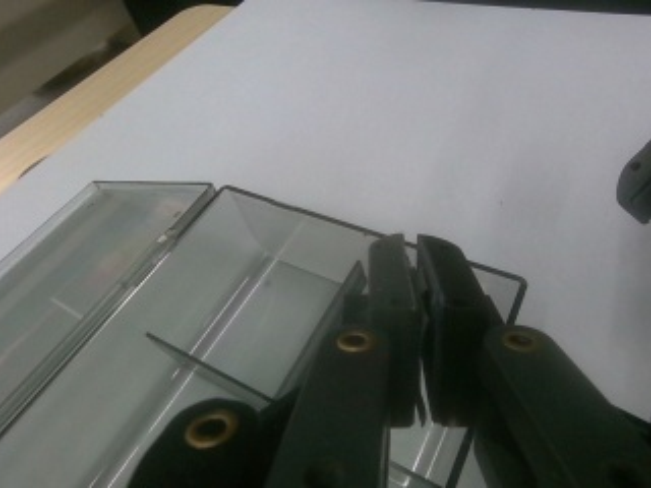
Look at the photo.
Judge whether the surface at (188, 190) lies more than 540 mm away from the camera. no
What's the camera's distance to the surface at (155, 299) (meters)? About 0.188 m from the camera.
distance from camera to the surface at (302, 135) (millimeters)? 269 mm, roughly.
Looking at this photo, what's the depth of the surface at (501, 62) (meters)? Somewhere near 0.275 m.
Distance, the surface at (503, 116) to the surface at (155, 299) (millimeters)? Straight line: 203 mm.
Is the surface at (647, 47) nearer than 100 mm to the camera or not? no
